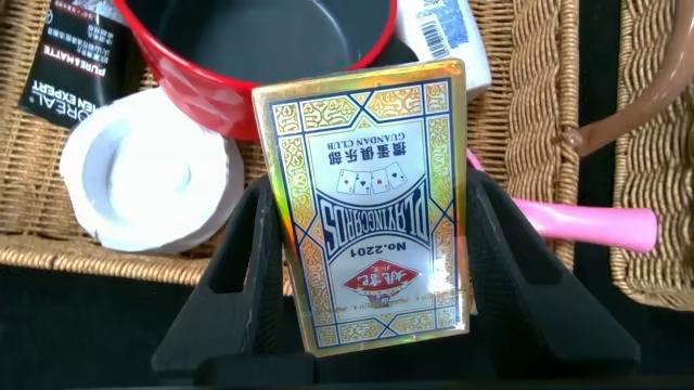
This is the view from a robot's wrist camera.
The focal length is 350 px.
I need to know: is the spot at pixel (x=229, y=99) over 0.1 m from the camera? yes
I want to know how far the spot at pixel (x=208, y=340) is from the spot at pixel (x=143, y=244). 0.161 m
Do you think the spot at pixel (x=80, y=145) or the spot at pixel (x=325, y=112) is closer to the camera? the spot at pixel (x=325, y=112)
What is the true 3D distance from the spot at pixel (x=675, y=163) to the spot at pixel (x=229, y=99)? 0.265 m
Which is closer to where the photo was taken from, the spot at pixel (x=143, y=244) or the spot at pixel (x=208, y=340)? the spot at pixel (x=208, y=340)
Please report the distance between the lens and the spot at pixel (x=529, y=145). 0.223 m
